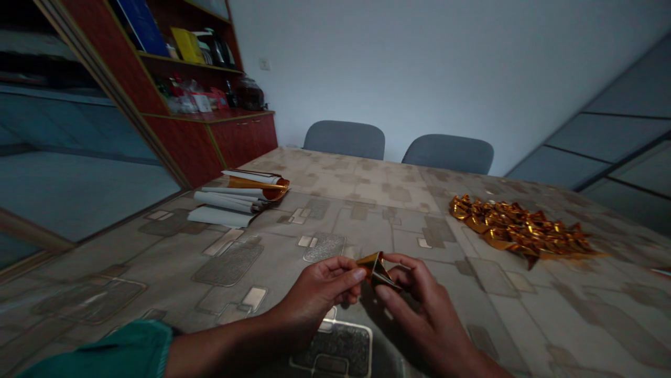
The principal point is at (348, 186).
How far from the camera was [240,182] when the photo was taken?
415 millimetres

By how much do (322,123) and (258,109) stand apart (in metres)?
1.141

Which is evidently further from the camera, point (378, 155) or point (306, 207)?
point (378, 155)

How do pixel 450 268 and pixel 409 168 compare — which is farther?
pixel 409 168

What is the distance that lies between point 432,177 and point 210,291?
73.2 centimetres

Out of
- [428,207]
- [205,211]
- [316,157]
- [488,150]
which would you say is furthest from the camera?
[488,150]

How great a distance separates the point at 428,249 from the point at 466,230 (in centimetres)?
14.1

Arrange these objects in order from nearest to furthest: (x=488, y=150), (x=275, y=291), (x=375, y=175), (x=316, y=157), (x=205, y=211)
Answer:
(x=275, y=291) < (x=205, y=211) < (x=375, y=175) < (x=316, y=157) < (x=488, y=150)

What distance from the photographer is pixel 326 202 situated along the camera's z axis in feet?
1.426

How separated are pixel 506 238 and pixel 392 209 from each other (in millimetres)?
253

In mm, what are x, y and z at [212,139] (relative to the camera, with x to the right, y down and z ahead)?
(-866, -396, 1051)

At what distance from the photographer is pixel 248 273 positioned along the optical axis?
9.96 inches

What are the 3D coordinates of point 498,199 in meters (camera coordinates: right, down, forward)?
(0.507, 0.056, 0.558)

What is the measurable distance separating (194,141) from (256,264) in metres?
1.309

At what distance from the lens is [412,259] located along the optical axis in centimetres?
19.4

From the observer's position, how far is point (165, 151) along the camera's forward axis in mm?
1173

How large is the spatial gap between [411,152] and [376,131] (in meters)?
0.217

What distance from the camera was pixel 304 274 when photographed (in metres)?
0.211

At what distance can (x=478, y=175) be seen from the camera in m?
0.744

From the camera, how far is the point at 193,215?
0.333m

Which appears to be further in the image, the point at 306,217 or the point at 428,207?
the point at 428,207

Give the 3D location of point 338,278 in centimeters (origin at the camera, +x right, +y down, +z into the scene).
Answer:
(-1.2, 14.9, 20.1)

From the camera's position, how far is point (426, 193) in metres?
0.541
